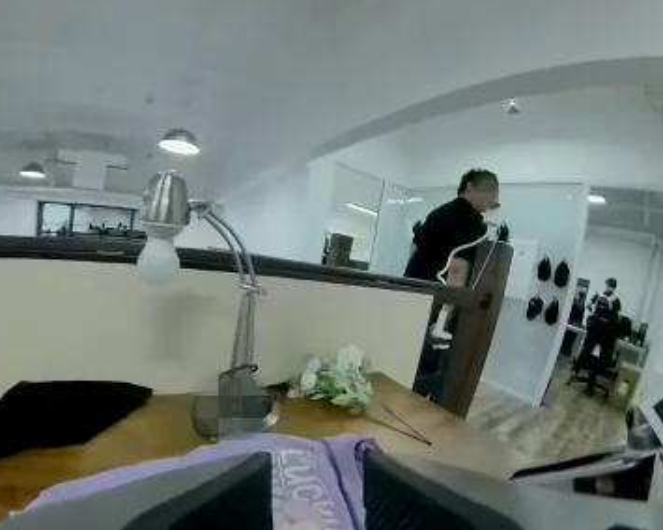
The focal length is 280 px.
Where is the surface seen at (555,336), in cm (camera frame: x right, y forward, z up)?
(234.0, 245.2, -65.4)

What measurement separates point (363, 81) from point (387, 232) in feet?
7.749

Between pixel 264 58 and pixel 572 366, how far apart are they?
574.4 cm

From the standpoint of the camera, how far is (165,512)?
0.157 ft

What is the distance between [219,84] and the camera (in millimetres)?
3215

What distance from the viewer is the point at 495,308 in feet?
4.358

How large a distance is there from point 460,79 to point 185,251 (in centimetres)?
181.0

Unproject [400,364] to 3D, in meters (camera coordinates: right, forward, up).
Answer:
(0.224, 0.846, -0.313)

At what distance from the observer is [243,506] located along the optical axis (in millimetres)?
72

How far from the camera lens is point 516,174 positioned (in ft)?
9.923

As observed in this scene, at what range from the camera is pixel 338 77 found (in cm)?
250.7

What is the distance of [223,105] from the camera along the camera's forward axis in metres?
3.553

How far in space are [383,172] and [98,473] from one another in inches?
168.26

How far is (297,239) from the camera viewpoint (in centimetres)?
353.1

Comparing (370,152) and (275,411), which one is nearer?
(275,411)

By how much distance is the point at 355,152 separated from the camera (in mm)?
3765

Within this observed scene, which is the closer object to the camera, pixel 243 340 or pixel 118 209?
pixel 243 340

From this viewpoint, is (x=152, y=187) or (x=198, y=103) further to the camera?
(x=198, y=103)

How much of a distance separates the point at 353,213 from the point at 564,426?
11.575 feet

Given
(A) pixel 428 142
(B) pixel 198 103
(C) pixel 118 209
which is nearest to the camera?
(B) pixel 198 103

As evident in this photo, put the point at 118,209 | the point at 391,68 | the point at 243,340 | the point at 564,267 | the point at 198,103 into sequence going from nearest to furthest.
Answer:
the point at 243,340, the point at 391,68, the point at 564,267, the point at 198,103, the point at 118,209

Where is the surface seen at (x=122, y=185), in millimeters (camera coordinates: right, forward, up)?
(-4112, 4836, 1742)

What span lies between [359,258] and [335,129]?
1947 mm
